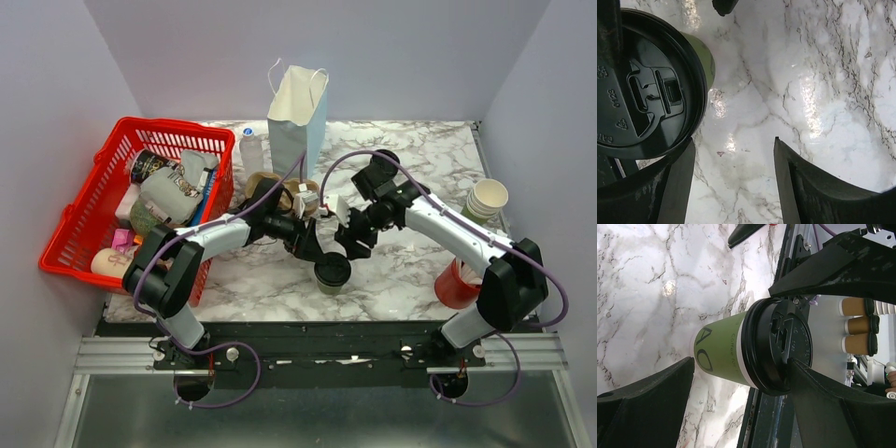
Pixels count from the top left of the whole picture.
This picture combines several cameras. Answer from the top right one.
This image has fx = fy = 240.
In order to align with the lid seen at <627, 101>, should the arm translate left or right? Left
